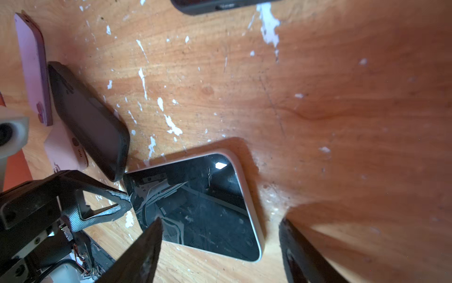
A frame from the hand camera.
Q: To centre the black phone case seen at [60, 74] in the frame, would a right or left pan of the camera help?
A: left
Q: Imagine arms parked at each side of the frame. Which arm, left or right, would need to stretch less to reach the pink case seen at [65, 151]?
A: left
